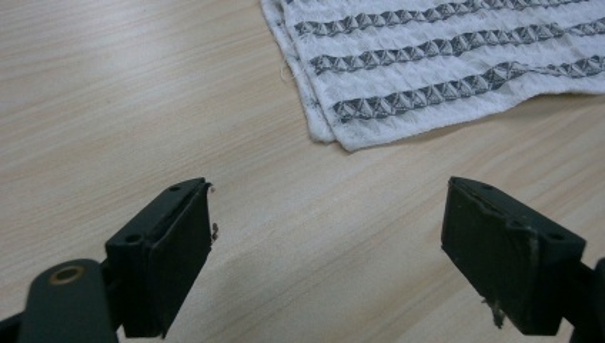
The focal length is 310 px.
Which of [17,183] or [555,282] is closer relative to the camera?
[555,282]

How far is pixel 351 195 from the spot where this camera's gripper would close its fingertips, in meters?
0.030

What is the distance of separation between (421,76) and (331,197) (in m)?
0.097

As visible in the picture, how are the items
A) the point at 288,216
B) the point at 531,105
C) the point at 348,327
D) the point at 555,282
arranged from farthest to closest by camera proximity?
the point at 531,105 → the point at 288,216 → the point at 348,327 → the point at 555,282

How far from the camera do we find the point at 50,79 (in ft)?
0.553

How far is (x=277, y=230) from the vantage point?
0.429ft

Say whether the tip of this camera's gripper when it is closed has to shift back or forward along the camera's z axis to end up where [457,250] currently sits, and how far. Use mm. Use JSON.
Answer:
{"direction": "back", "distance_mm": 26}

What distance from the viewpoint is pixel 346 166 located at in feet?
0.487

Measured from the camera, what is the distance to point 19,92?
163mm

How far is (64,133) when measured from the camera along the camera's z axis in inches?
5.95

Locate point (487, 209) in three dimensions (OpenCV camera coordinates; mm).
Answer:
(45, 9, 75)

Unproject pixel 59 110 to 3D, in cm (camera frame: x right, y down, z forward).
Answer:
(-12.5, -3.1, 15.8)

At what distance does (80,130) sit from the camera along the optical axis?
152 mm

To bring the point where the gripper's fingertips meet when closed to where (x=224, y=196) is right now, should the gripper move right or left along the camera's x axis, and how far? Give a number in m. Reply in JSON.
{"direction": "left", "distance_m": 0.044}

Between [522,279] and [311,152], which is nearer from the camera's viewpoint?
[522,279]

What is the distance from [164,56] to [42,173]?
0.089m

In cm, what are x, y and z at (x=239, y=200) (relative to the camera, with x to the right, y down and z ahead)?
(-2.8, 1.3, 13.7)

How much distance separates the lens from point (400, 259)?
12.7 centimetres

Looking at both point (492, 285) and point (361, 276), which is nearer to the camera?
point (492, 285)

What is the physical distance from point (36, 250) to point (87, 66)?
10.7cm

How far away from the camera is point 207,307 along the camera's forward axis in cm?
11.5

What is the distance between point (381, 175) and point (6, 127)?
0.605 ft

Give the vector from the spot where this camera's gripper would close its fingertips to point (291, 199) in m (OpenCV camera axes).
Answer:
(-0.014, 0.005, 0.025)

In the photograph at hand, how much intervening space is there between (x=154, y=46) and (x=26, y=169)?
0.312ft

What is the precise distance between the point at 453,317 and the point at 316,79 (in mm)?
131

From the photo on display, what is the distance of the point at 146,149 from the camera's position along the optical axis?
148mm

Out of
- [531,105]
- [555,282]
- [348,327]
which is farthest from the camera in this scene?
[531,105]
